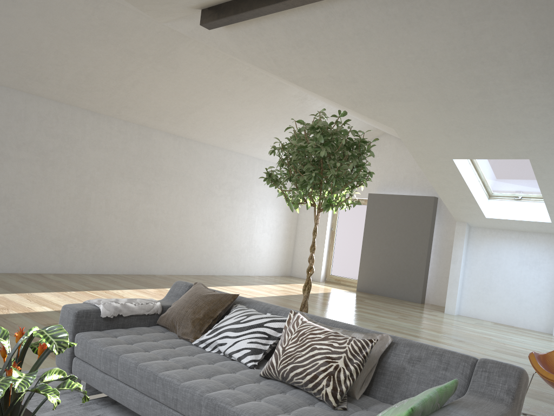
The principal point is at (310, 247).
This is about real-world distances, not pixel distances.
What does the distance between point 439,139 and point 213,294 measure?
15.1 feet

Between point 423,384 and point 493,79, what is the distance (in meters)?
4.10

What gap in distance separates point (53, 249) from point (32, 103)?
7.56 ft

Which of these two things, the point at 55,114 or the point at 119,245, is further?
the point at 119,245

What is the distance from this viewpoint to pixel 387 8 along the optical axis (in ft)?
15.7

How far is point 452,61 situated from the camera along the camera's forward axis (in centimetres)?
517

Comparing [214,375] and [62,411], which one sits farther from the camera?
[62,411]

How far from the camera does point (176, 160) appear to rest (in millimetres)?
9507

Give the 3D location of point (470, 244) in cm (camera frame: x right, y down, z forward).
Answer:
(296, -6, 889)

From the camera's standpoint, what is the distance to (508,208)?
320 inches

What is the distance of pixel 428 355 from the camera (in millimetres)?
2340

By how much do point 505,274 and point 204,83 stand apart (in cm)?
610

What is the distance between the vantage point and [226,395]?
83.2 inches

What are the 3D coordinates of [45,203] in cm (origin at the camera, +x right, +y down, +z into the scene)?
(-425, -70, 771)

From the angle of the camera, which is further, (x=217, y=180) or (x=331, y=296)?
(x=217, y=180)

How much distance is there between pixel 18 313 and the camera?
4871 millimetres

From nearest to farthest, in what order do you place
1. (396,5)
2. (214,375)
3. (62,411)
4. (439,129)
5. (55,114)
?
(214,375)
(62,411)
(396,5)
(439,129)
(55,114)

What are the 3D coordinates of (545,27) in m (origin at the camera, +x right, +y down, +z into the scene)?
(2.14, -2.00, 4.38)

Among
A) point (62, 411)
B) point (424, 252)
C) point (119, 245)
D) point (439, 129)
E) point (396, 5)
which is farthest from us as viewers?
point (424, 252)

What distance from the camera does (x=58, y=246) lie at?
793 cm

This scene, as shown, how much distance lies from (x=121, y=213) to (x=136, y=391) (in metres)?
6.91

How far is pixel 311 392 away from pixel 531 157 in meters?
5.31

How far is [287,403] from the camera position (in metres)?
2.10
